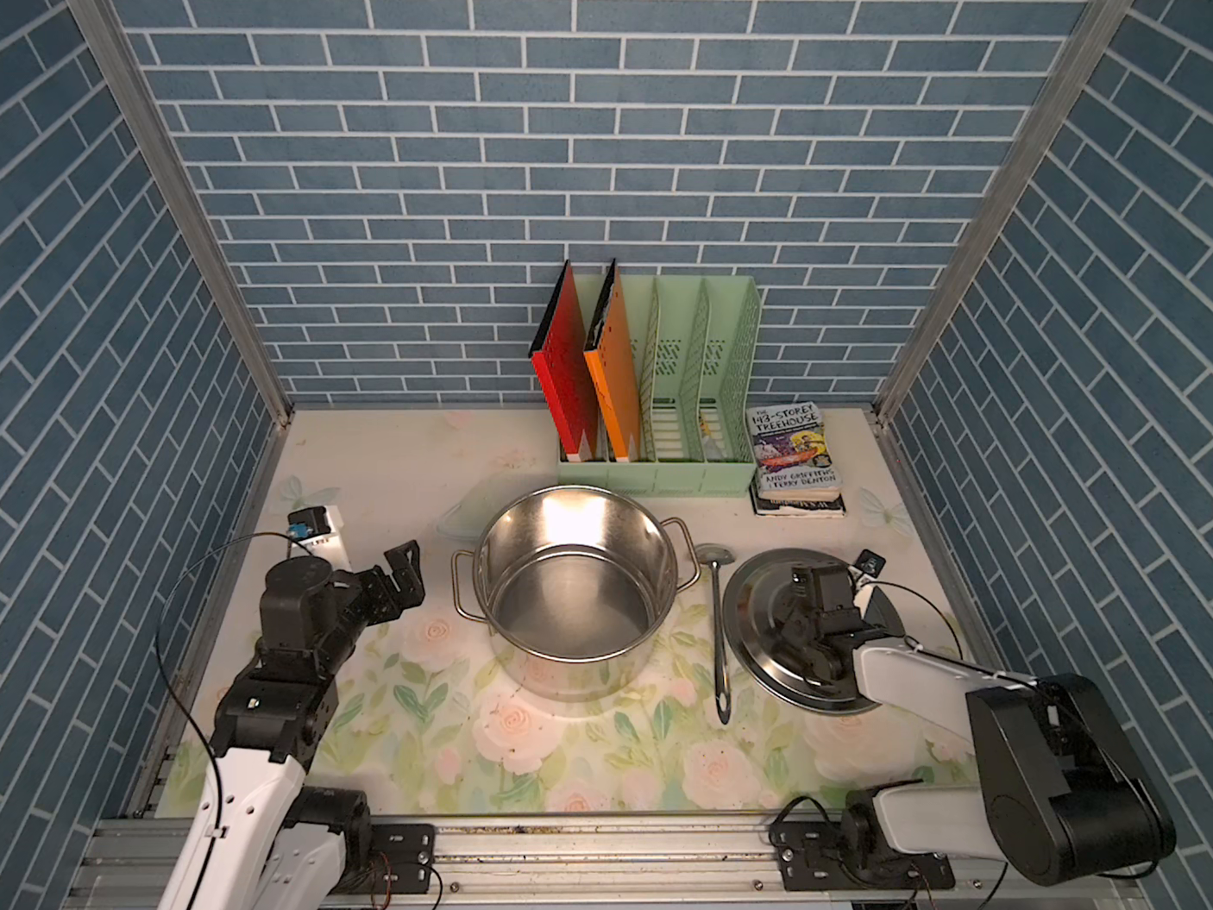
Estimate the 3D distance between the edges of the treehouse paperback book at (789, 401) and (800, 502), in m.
0.207
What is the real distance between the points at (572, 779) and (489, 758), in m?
0.111
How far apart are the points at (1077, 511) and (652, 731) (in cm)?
61.9
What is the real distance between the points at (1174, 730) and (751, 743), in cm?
45.0
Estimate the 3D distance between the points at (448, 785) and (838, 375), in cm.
98.1
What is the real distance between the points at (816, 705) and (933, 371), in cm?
64.3
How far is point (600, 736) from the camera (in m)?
0.845
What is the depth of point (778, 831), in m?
0.766
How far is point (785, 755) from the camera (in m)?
0.832
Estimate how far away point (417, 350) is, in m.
1.167
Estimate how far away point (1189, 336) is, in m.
0.673
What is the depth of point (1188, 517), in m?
0.676
